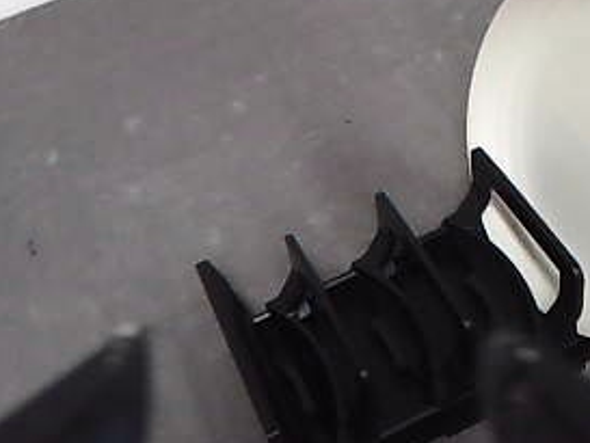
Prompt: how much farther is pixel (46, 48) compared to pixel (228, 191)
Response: 5.8 inches

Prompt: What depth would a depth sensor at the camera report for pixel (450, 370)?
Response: 20.4 inches

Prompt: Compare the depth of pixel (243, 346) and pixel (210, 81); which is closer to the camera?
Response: Pixel (243, 346)

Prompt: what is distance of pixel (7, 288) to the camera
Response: 26.0 inches

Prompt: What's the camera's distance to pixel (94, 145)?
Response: 28.9 inches

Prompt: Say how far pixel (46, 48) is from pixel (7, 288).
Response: 9.9 inches

